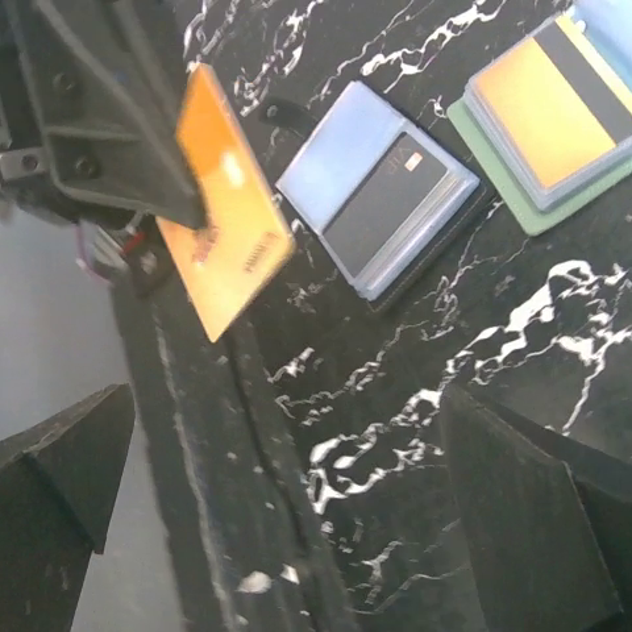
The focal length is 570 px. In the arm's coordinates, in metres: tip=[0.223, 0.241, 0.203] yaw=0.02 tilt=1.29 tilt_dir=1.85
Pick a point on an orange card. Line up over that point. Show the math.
Orange card: pixel (228, 256)
Spot straight below the gripper: (533, 446)
Error right in the picture: about -0.015 m
Error up in the picture: about 0.041 m
Picture right, in the arm's axes = (cos(yaw), sin(yaw)) = (cos(0.02), sin(0.02)) = (1.000, 0.020)
Picture up, in the arm's axes = (-sin(yaw), cos(yaw)) = (-0.020, 1.000)
Move = error right * picture right + error up * picture up = -0.015 * (1.000, 0.020) + 0.041 * (-0.020, 1.000) = (-0.016, 0.041) m
Goal = tip + move = (0.223, 0.241) + (-0.016, 0.041) = (0.207, 0.282) m
Distance to move = sqrt((-0.016)^2 + 0.041^2) = 0.044 m
Already lined up (within 0.02 m)? 0.044 >= 0.02, so no
